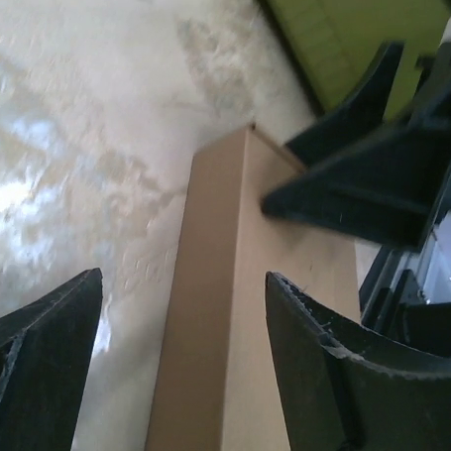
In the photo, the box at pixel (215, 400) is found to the right of the gripper.
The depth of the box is 0.16m.
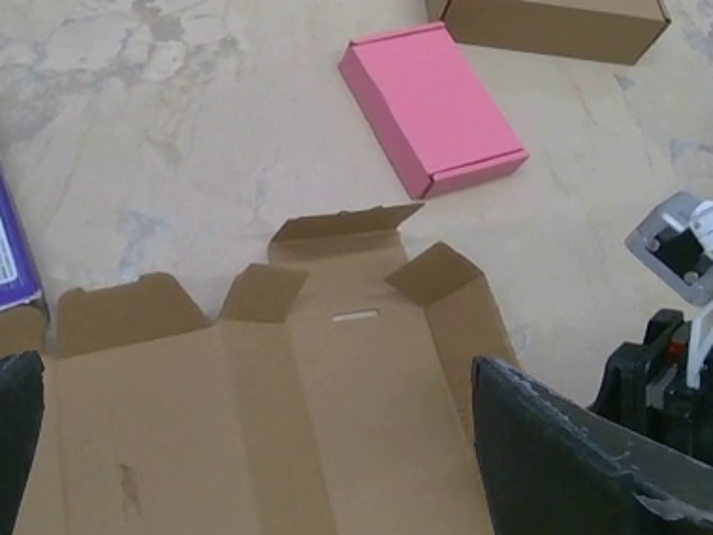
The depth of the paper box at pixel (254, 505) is 0.38m.
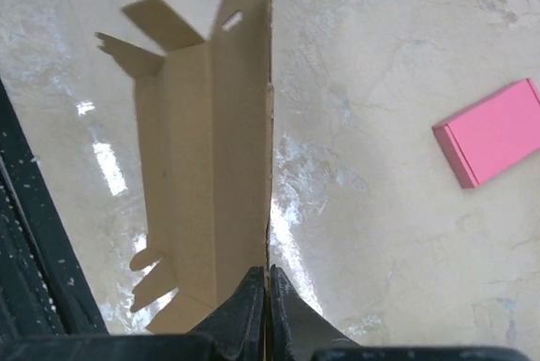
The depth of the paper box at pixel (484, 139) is 0.43m.
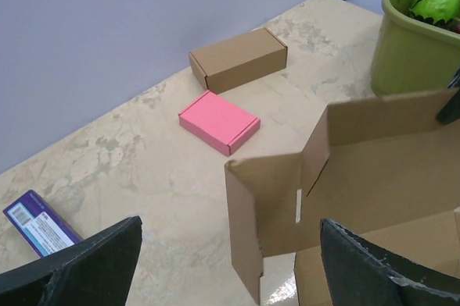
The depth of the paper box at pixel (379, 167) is 0.24m.
